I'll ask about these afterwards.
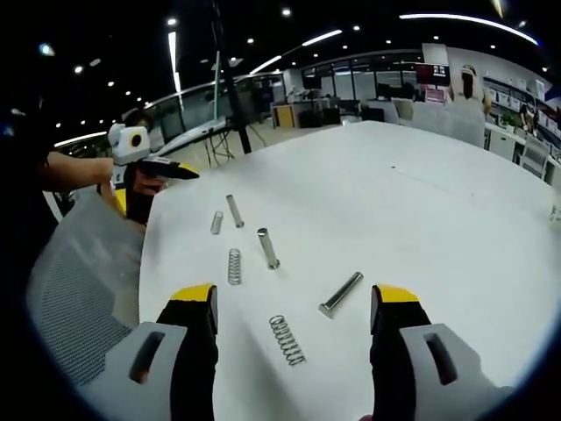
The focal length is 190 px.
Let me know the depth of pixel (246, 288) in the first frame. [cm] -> Around 20cm
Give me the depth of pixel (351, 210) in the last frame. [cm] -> Around 30cm
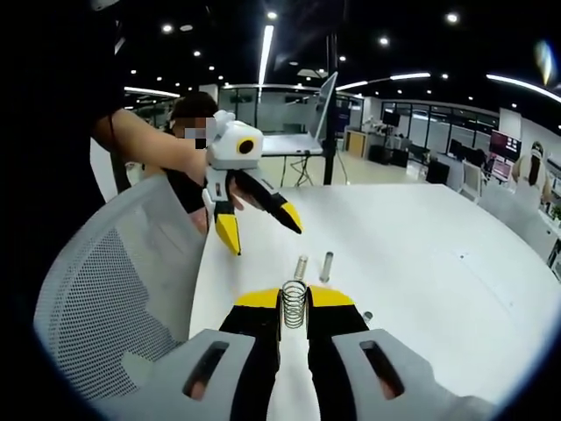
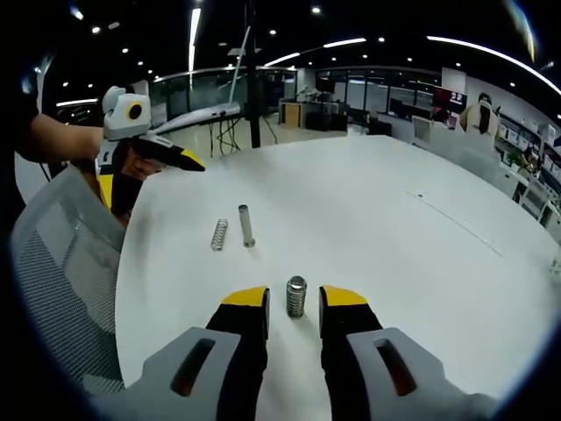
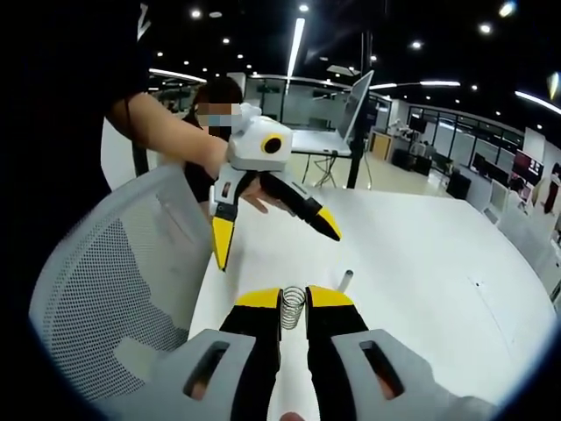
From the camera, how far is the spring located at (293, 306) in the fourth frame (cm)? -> Around 11cm
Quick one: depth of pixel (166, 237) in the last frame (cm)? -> Around 24cm
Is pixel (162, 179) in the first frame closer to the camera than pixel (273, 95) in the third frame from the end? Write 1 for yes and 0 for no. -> 1
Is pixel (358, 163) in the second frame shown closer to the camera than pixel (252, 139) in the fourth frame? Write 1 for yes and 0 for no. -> 0
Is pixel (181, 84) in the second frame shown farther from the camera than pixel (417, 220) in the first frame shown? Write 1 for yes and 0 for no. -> 1
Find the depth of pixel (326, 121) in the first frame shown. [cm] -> Around 475cm
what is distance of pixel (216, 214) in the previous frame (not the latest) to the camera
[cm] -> Around 30cm
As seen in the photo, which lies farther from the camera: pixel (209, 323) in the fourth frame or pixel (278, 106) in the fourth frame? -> Pixel (278, 106) in the fourth frame
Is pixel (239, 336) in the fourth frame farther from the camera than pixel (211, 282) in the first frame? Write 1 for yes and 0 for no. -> 0
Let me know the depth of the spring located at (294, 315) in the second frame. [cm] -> Around 11cm
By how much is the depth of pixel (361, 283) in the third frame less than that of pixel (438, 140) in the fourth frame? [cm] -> 369cm
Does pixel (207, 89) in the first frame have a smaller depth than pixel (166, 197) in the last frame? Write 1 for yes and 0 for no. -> 0
